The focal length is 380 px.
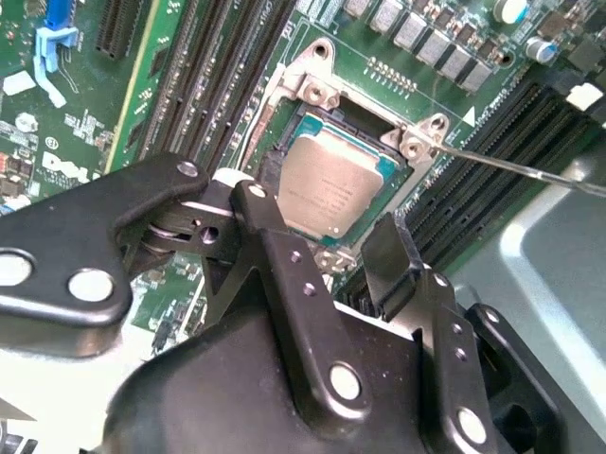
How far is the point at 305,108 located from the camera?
147 millimetres

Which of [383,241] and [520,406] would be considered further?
[383,241]

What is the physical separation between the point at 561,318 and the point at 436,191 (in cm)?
7.0

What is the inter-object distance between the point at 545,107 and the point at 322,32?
0.09m

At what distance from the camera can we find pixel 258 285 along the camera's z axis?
0.09 meters

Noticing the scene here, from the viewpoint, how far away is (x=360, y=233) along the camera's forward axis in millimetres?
185

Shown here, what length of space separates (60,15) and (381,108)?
117 millimetres

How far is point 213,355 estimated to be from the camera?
0.199ft

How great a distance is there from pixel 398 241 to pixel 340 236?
48mm

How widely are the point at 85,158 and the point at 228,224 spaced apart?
98mm

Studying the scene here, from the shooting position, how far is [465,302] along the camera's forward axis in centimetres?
18.9

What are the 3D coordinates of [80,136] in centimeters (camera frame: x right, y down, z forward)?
(-9.4, -3.7, 15.7)

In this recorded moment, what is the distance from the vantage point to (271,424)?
0.06 m

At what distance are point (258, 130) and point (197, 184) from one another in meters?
0.06

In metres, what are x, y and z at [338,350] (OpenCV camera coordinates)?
(0.006, 0.022, 0.067)

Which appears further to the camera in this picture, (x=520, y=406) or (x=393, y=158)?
(x=393, y=158)

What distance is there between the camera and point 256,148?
0.16m

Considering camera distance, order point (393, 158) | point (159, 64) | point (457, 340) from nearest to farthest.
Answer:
1. point (457, 340)
2. point (159, 64)
3. point (393, 158)

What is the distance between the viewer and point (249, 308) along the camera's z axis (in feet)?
0.25

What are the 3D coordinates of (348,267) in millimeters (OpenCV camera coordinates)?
(24, 22, 195)

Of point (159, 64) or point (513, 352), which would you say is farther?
point (159, 64)

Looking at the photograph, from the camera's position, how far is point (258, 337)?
2.71 inches

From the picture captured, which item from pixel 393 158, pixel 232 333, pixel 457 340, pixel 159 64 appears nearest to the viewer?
pixel 232 333
